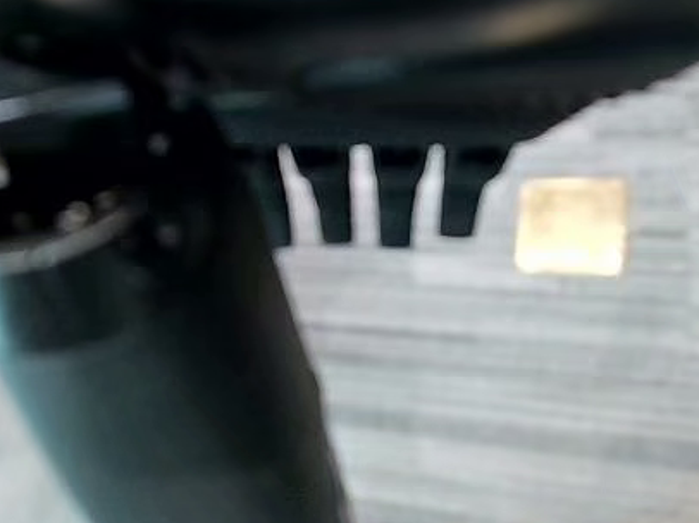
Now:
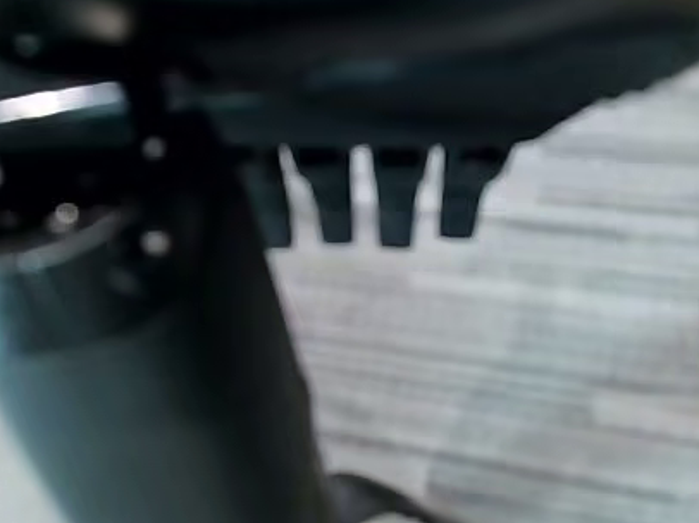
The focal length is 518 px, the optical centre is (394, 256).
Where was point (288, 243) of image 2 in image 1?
on the gripper
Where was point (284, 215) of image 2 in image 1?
on the gripper
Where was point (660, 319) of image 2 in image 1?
hidden
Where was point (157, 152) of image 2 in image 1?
on the gripper
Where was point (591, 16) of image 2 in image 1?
on the gripper
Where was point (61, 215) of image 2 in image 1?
on the gripper
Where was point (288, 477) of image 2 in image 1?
on the gripper
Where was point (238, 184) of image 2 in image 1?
on the gripper
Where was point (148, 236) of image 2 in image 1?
on the gripper
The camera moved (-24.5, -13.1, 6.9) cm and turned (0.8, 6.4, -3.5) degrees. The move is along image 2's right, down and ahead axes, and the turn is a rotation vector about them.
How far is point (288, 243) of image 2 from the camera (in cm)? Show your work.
In image 1: it moves with the camera, so can't triangulate
Depth by eye ≈ 12.4 cm
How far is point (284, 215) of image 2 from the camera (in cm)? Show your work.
In image 1: it moves with the camera, so can't triangulate
Depth by eye ≈ 11.9 cm
